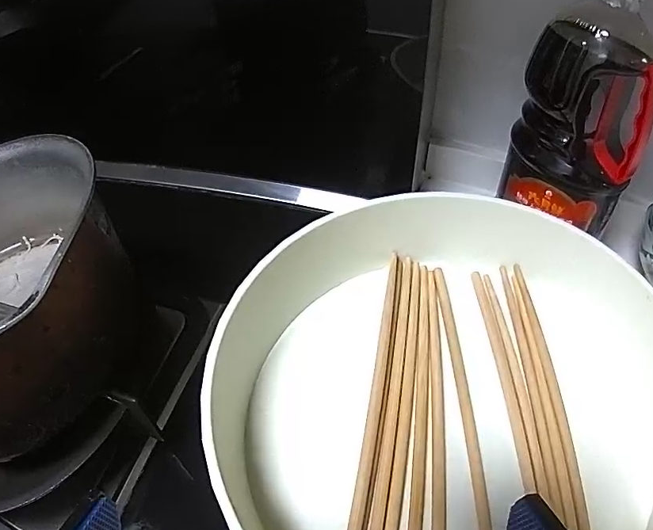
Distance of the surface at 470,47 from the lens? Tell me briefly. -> 382 millimeters, roughly.
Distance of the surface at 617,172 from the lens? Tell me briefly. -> 306 millimeters, roughly.
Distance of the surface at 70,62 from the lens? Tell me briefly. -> 418 millimeters, roughly.
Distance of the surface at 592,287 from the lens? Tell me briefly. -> 307 millimeters, roughly.
